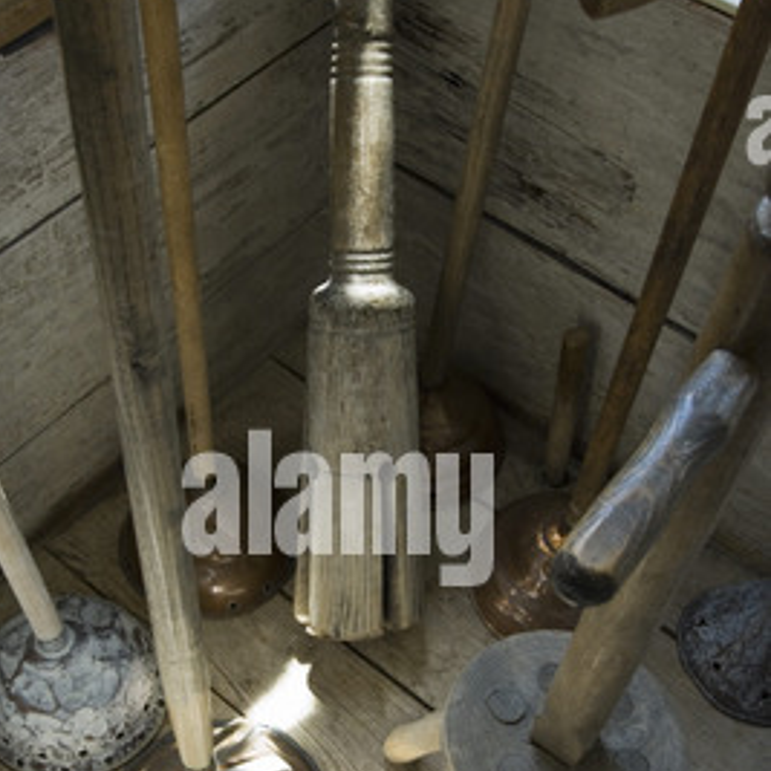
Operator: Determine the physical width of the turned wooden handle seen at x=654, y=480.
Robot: 0.04 m
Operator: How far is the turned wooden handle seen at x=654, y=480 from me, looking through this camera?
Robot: 1.47 m
